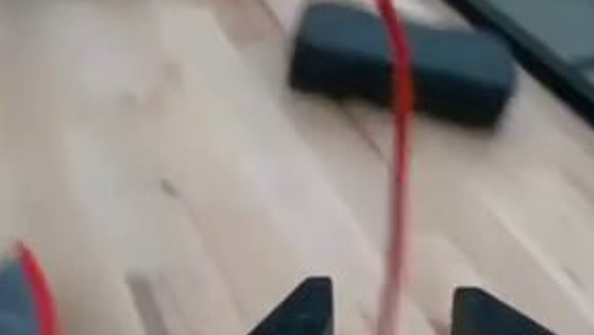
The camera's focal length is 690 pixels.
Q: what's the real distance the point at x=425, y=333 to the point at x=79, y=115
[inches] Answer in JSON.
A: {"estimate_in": 9.6}
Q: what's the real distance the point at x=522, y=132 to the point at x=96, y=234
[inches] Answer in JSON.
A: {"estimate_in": 11.9}
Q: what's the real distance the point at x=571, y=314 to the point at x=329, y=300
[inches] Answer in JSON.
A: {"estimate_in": 11.8}
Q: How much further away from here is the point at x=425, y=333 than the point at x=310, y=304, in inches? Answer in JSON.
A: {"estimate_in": 9.3}
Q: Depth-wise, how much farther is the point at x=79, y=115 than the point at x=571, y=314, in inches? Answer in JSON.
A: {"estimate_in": 2.9}
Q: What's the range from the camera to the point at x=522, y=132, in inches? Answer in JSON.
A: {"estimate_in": 19.2}
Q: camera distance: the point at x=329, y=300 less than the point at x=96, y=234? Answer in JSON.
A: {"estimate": true}
